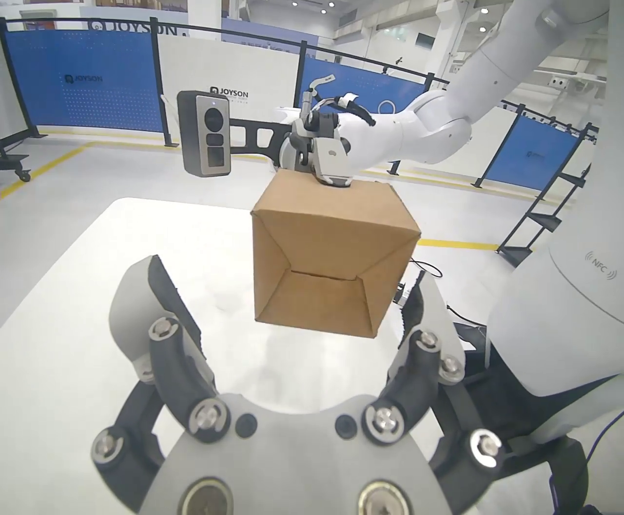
Question: What's the depth to the point at (x=243, y=290)? Roughly is fine. Answer in a sentence.
Answer: It's roughly 0.4 m from the lens.

Question: Check which of the point at (x=371, y=179) and the point at (x=188, y=337) is farther from the camera. Answer in a sentence.
Answer: The point at (x=371, y=179) is further.

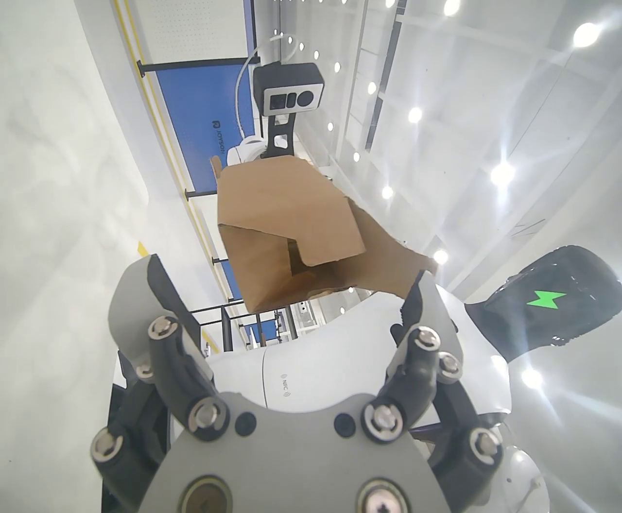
Question: What's the depth to the point at (x=478, y=200)? Roughly is fine. Answer in a sentence.
Answer: It's roughly 3.8 m from the lens.

Question: Check which of the point at (x=312, y=263) and the point at (x=249, y=370) is farther from the camera. Answer in a sentence.
Answer: The point at (x=249, y=370) is further.

